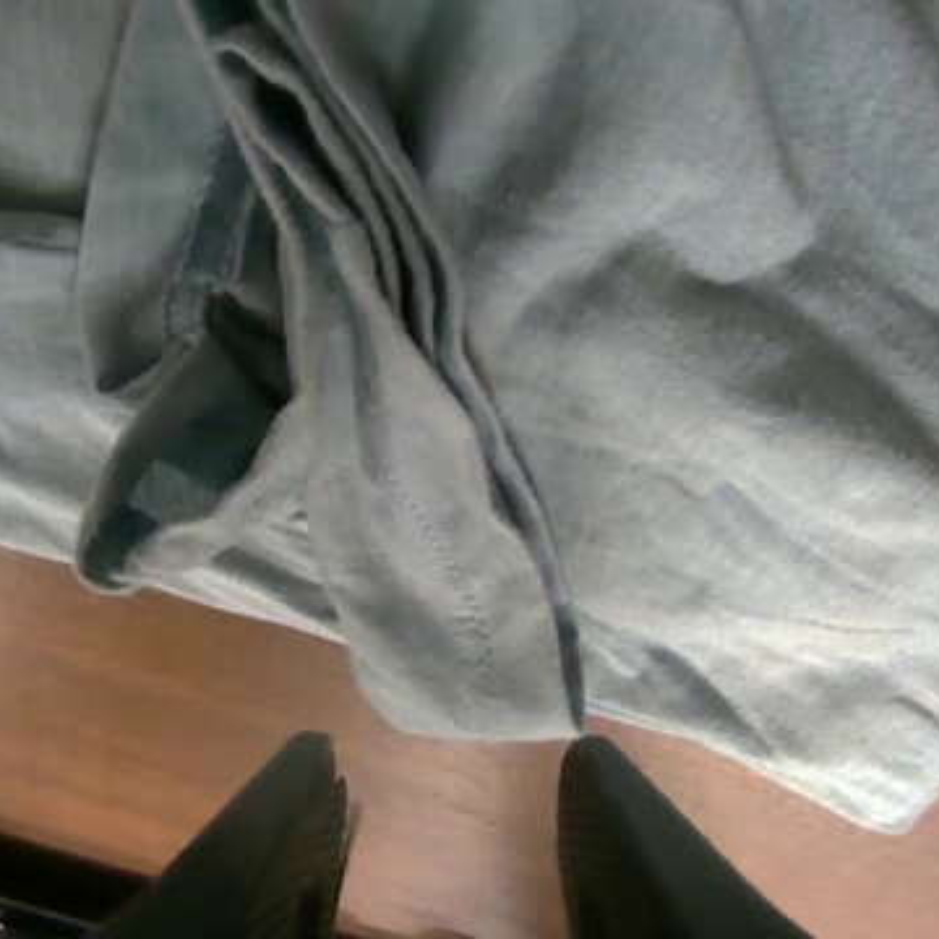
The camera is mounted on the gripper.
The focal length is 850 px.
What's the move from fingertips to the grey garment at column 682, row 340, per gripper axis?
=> Right: 3.5 centimeters, up: 3.6 centimeters and forward: 5.0 centimeters.
